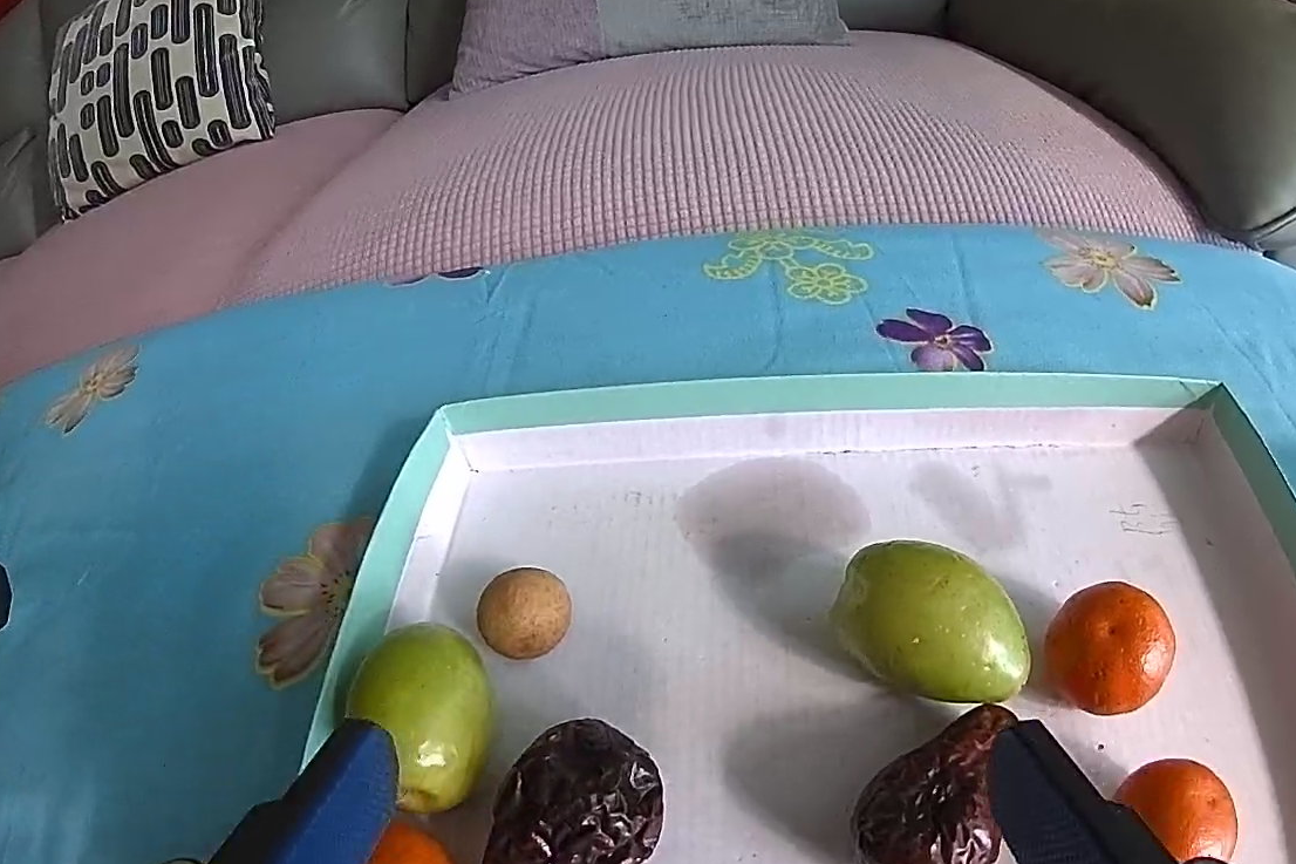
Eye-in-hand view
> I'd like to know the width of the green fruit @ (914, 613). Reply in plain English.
About 3.5 centimeters.
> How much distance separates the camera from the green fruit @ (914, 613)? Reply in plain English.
Depth: 16.3 centimeters.
